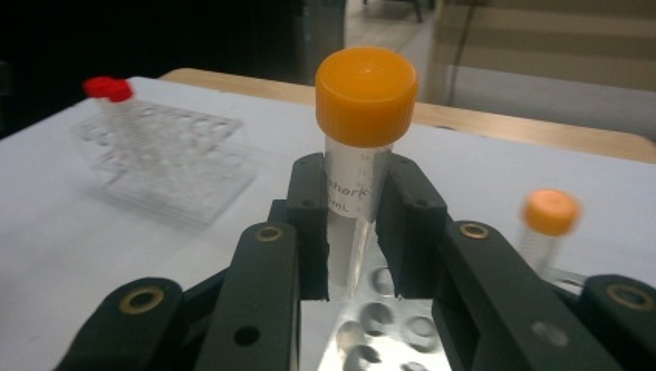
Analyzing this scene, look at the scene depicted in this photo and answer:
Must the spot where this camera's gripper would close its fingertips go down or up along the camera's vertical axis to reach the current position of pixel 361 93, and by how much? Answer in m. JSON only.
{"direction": "up", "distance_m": 0.024}

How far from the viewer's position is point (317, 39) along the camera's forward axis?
5.672ft

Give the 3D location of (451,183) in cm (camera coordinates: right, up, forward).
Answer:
(12.9, 0.2, 35.2)

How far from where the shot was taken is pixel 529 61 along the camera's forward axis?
132.0 cm

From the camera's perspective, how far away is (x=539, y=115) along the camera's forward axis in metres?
1.75

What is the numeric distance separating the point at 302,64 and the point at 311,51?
119 millimetres

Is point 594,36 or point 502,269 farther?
point 594,36

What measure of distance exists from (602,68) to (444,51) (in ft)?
1.88

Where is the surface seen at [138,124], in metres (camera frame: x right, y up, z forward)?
(-0.164, 0.053, 0.291)

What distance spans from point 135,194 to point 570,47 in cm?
150.4

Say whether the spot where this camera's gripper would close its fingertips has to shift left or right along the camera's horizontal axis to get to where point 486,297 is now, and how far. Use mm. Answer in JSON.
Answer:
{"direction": "right", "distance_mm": 18}

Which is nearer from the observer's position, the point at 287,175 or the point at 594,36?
the point at 287,175

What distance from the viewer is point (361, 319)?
0.17 meters

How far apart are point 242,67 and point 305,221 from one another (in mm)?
1534

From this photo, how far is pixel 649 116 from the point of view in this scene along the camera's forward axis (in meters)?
1.70

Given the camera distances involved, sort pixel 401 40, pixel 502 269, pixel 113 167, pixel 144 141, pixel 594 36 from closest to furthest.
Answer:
pixel 502 269, pixel 144 141, pixel 113 167, pixel 594 36, pixel 401 40

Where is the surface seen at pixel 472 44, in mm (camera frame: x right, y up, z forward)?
(595, 580, 1373)

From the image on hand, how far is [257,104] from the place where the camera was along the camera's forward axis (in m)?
0.51

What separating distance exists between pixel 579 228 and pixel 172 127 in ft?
1.28

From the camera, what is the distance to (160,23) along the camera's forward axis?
1086 mm

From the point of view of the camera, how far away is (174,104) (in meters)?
0.53

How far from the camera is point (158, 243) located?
0.31 metres

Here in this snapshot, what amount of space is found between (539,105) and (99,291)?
2123mm

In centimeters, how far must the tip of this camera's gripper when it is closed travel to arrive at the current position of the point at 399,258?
3.3

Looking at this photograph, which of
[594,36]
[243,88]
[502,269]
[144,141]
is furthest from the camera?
[594,36]

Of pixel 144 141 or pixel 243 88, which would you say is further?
pixel 243 88

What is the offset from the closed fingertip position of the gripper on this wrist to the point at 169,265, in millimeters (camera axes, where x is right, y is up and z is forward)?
(-145, -62, 176)
